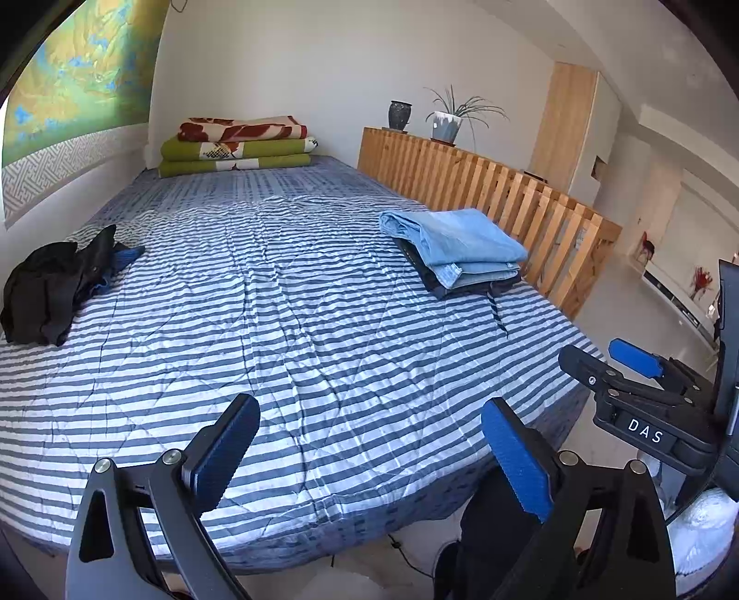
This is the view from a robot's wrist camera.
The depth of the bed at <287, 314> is 41.6 centimeters.
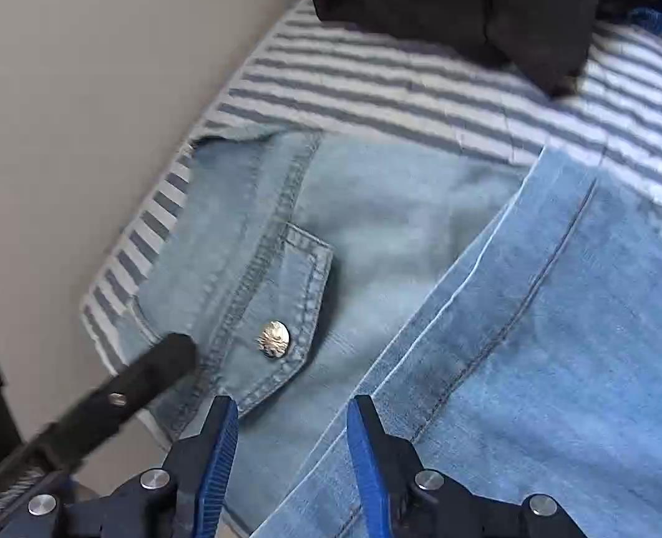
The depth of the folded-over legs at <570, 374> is 14.7 centimeters.
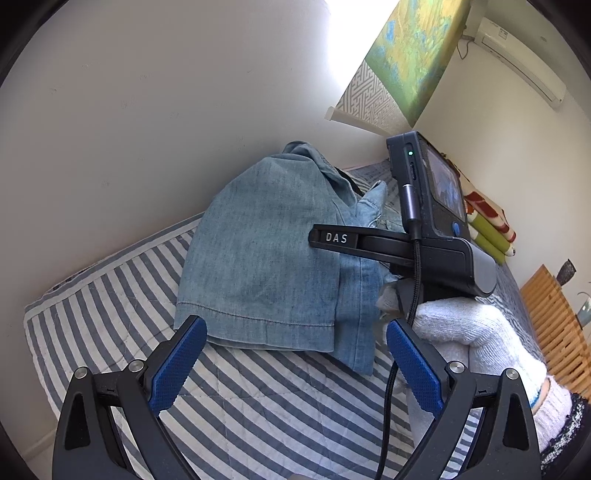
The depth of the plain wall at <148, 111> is 17.8 centimeters.
